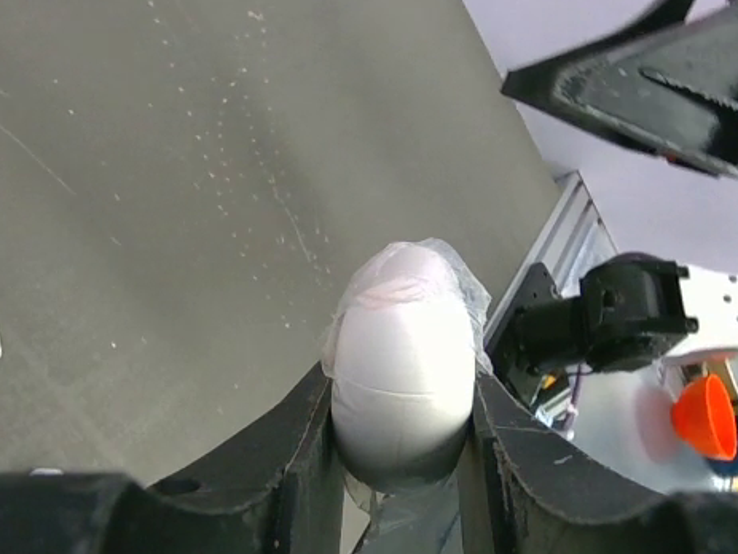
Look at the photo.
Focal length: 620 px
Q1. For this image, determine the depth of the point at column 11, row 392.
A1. The camera is 27.4cm from the point at column 11, row 392.

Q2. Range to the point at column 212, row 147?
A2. It's about 38.7cm away.

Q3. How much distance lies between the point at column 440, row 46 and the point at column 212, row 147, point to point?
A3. 33.0cm

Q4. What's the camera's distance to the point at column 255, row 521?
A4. Its depth is about 5.4cm.

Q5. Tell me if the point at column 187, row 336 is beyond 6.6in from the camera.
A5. Yes

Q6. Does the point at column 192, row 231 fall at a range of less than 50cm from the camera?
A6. Yes

